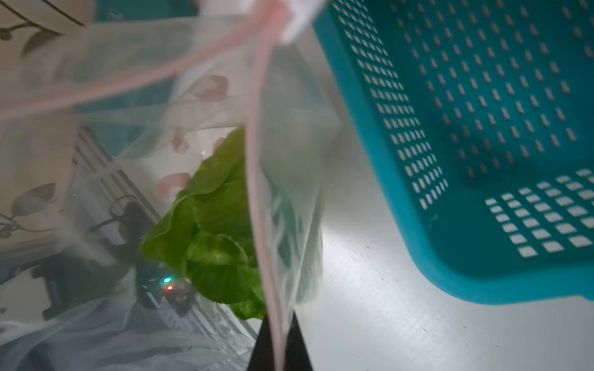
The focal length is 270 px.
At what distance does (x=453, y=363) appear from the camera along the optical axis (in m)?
0.261

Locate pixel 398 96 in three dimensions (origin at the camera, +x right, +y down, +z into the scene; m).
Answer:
(0.082, -0.068, 0.224)

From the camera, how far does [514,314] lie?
238 mm

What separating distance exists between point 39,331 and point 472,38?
0.526 meters

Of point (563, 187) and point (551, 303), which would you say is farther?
point (551, 303)

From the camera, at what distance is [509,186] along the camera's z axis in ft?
0.727

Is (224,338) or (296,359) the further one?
(224,338)

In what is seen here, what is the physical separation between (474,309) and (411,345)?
0.067 meters

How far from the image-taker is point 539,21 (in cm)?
20.9

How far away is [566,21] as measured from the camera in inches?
8.00

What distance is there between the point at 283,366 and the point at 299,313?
0.897 feet

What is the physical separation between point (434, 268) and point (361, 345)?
0.179 metres

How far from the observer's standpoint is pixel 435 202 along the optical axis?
19.3cm

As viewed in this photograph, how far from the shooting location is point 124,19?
35.1cm

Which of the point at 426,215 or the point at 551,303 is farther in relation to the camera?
the point at 551,303

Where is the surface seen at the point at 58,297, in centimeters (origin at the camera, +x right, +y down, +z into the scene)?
(-31.0, 13.6, 32.2)

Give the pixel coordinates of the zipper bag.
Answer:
(155, 116)

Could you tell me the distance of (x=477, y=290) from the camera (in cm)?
15.1
